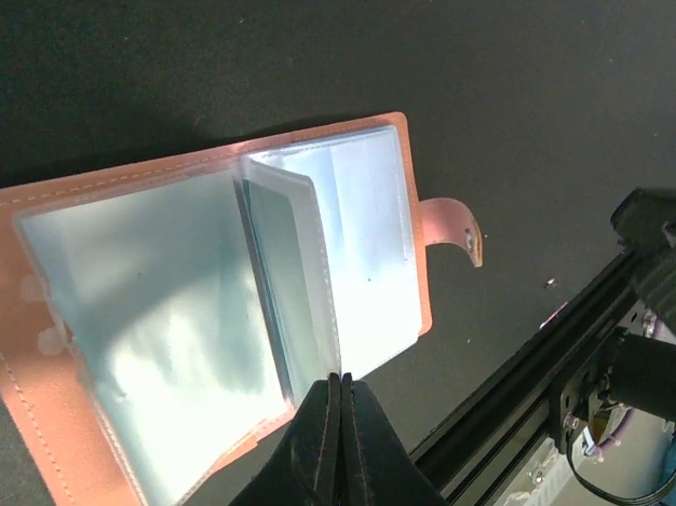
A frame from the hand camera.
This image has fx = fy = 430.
Relative to the camera, is the point at (505, 305) nearer than the point at (342, 46)? Return a boolean. -> false
How far are the point at (630, 452) and the point at (342, 46) from each other? Give it in inches. Digits only. -> 23.2
Say the depth of the point at (450, 369). Give it in inches. Digits only. -> 9.3
Which of the point at (256, 135) and the point at (519, 278) is at the greater distance from the camera? -> point at (519, 278)
How far from the camera would you say the point at (630, 452) is? Give it in inches. Digits only. -> 20.0
Guess how far the point at (221, 369) is from the lens. Give it in inches. Digits only. -> 5.4
